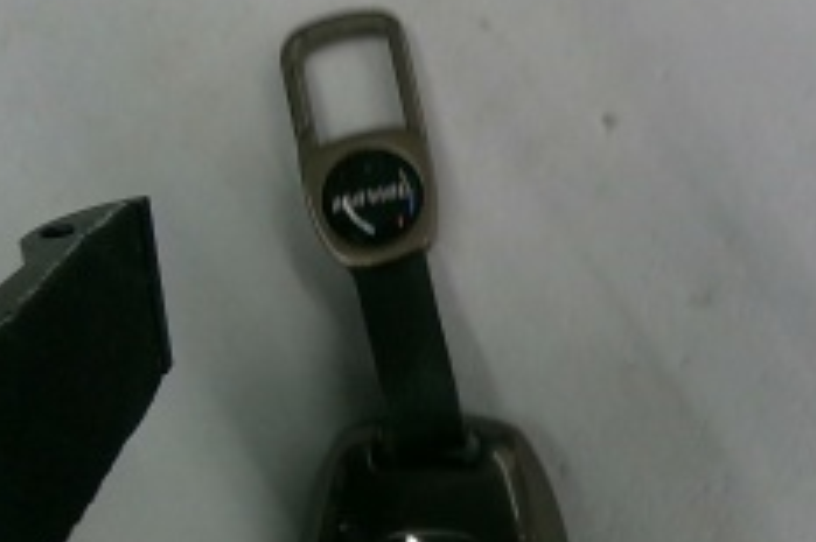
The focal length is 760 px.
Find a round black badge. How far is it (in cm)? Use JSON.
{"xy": [372, 187], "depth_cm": 11.8}
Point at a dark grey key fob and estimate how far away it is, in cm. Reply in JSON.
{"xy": [432, 536], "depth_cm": 10.1}
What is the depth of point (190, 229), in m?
0.128
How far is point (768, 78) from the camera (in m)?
0.127
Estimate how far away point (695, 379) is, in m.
0.120
